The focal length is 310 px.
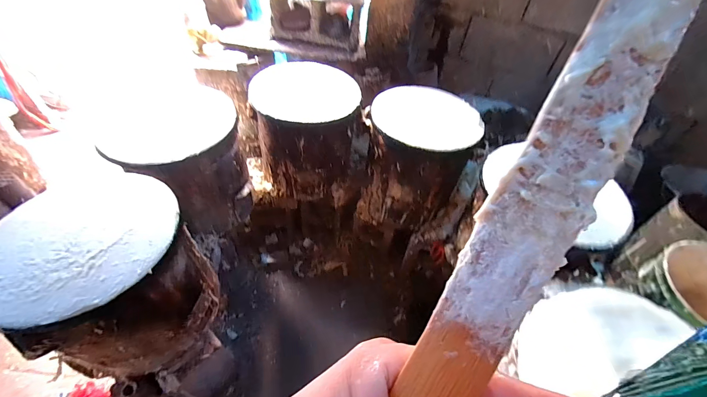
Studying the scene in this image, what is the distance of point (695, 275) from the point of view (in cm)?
87.2

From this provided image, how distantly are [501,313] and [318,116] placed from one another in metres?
0.99

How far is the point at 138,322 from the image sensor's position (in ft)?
2.22

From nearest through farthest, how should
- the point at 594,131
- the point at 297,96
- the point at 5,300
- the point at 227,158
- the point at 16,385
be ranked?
the point at 594,131, the point at 5,300, the point at 227,158, the point at 297,96, the point at 16,385

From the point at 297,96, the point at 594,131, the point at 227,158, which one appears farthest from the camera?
the point at 297,96

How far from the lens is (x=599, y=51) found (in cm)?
10.3

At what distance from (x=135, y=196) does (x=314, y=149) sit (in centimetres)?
54.3

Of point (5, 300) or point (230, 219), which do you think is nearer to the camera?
point (5, 300)

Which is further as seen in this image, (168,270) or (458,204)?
(458,204)

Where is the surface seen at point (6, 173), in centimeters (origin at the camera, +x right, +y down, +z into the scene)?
(-175.1, -12.5, 156.3)

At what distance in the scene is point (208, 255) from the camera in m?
1.07

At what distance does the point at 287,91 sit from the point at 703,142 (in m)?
1.70

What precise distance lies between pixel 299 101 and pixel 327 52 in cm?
36.1

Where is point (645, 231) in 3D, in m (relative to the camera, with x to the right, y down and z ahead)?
(0.980, 0.111, 1.040)

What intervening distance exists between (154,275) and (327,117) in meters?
0.66

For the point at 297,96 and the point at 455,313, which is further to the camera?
the point at 297,96

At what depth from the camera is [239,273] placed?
4.985ft

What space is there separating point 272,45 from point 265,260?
97.5 centimetres

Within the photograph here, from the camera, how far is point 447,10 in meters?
1.35

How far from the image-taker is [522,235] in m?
0.10

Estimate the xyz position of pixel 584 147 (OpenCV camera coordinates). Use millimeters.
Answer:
(75, -17, 101)

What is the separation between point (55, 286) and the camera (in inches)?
23.20

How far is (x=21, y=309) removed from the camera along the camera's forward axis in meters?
0.57
